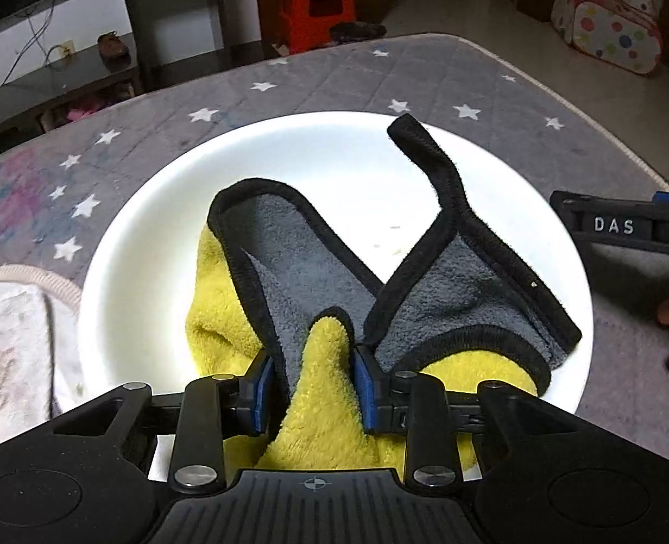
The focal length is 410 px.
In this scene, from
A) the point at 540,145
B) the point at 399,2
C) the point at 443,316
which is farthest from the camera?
the point at 399,2

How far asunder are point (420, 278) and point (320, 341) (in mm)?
39

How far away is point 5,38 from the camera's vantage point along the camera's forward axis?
3.847 feet

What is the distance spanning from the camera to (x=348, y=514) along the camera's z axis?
0.053 meters

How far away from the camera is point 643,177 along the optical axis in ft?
0.848

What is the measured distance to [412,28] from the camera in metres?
2.109

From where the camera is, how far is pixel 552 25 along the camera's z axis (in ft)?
7.961

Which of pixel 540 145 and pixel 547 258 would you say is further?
pixel 540 145

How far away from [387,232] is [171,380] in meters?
0.132

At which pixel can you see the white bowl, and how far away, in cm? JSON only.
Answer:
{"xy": [144, 209], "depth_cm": 18.0}

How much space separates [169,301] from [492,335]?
0.141 m

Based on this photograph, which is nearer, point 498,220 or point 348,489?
point 348,489

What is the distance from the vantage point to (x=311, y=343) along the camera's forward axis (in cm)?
12.8

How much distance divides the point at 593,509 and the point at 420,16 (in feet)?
9.434

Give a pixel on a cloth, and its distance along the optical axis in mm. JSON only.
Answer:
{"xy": [317, 296], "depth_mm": 164}

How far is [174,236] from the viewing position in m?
0.191

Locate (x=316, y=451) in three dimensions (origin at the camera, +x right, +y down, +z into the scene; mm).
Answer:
(-5, 50, 105)

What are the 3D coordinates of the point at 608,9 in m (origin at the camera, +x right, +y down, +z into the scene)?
(1.845, -1.701, 1.782)

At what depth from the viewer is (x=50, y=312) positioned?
186 mm
